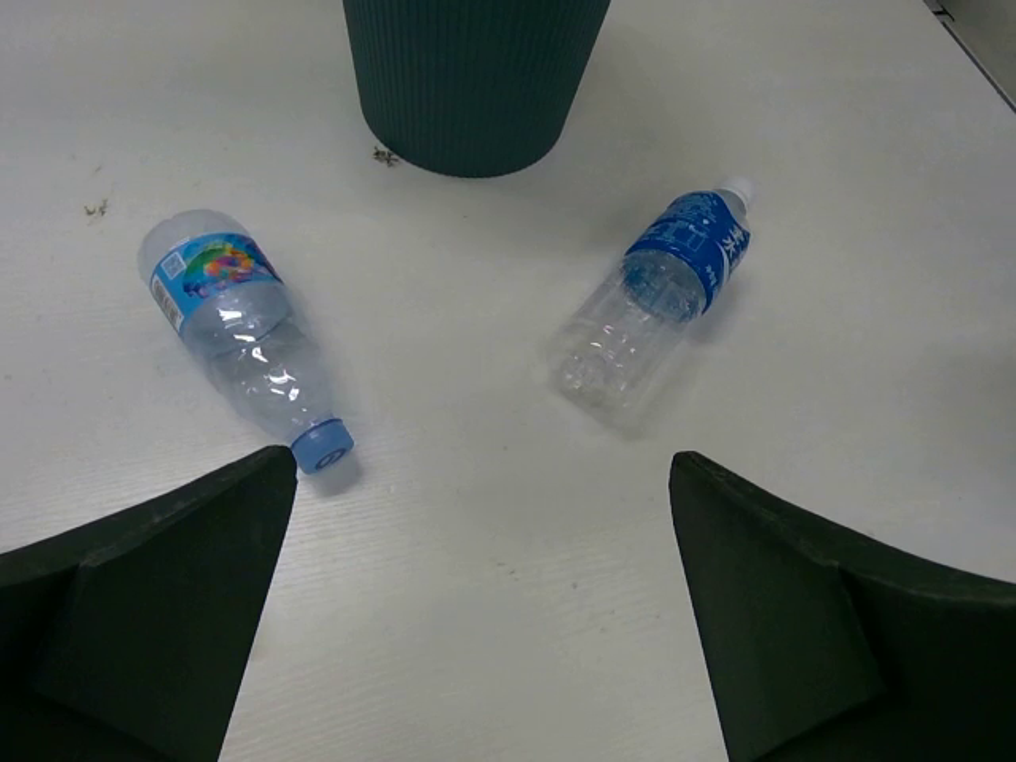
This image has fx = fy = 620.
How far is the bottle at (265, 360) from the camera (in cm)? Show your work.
Real size: about 16.3 cm
Edges: (171, 219), (333, 462)
Apparent size = sqrt((333 - 171)^2 + (462 - 219)^2) = 292 px
Depth = focal length * real size / apparent size = 620 * 16.3 / 292 = 34.6 cm
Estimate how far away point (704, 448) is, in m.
0.394
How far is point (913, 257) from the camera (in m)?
0.496
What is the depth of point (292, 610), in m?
0.320
